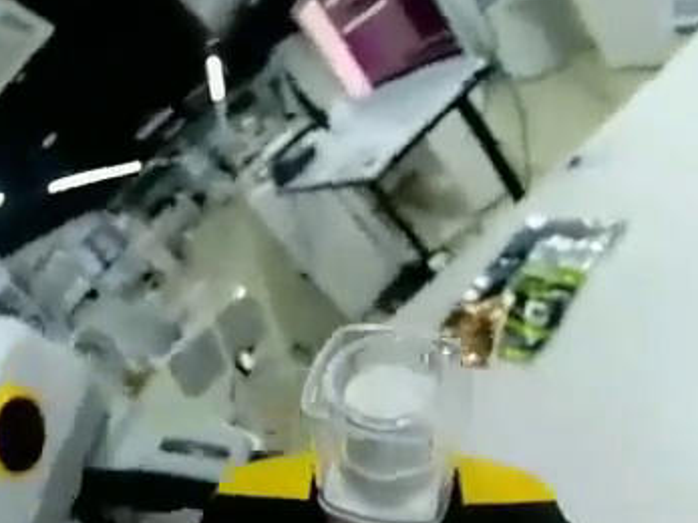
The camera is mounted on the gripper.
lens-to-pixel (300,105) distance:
1.372 metres
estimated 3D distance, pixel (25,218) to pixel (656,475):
5.240 metres
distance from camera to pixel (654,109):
0.401 metres
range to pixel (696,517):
0.121 metres
